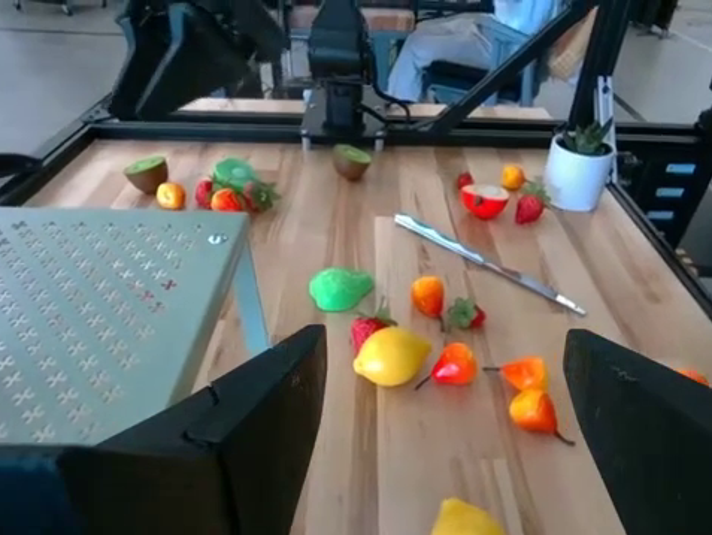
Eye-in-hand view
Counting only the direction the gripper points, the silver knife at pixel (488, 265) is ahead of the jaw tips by 37.5 centimeters.
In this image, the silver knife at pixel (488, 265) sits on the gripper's right.
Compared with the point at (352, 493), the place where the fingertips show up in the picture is higher.
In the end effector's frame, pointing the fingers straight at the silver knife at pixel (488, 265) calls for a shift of 7.8 centimeters to the right and 10.8 centimeters down.
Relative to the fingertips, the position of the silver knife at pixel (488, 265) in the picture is higher.
